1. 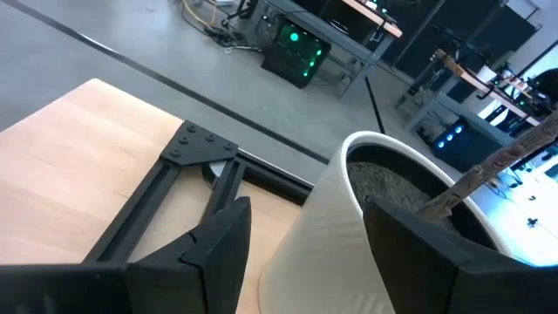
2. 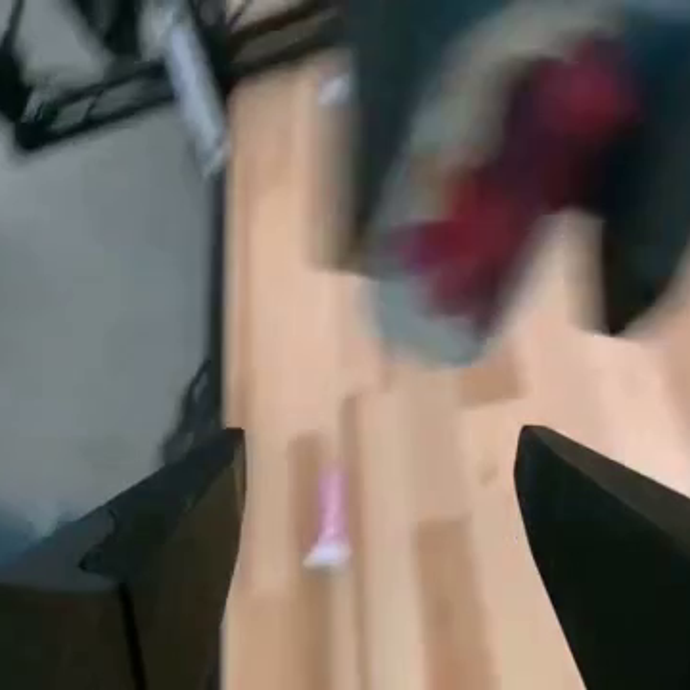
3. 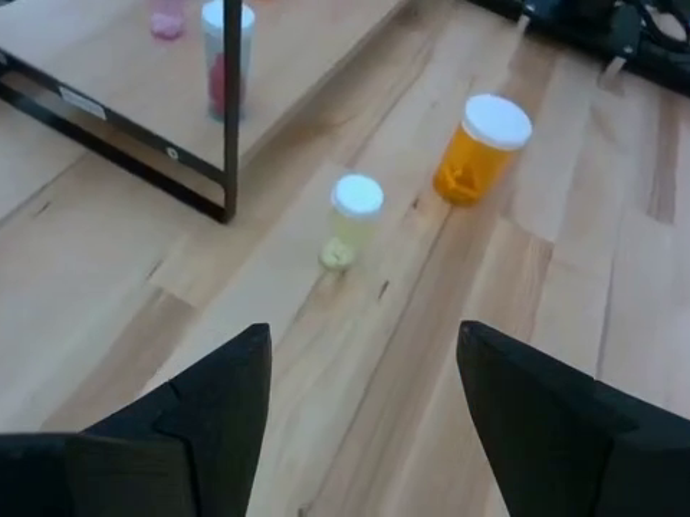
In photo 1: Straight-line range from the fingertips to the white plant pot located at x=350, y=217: 3.5cm.
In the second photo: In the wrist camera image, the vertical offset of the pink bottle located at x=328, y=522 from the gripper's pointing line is 21.1cm down.
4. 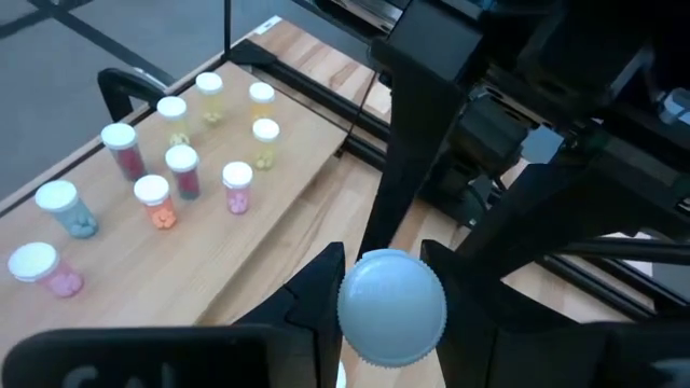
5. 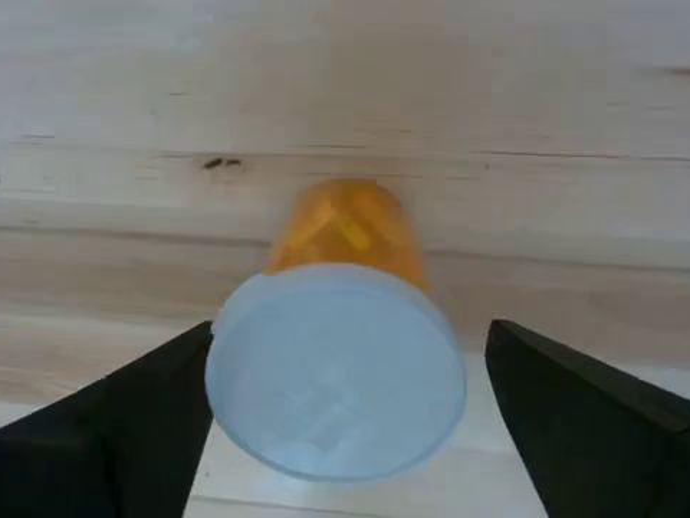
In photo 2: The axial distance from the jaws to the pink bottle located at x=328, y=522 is 26.9cm.
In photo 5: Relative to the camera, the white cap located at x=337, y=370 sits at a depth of 7.7cm.
